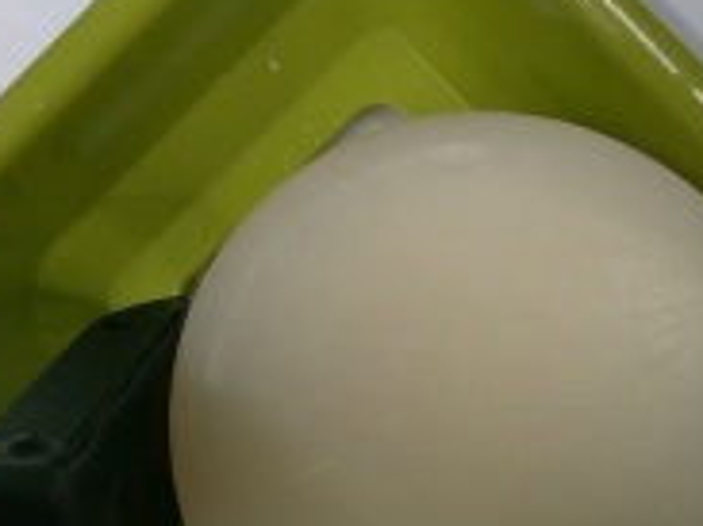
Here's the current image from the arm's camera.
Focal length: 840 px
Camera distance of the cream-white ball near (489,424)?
Approx. 72 mm.
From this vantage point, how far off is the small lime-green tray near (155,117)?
Approx. 112 mm.
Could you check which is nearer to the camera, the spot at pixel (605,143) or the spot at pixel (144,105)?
The spot at pixel (605,143).
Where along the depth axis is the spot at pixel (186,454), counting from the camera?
Approx. 79 mm.
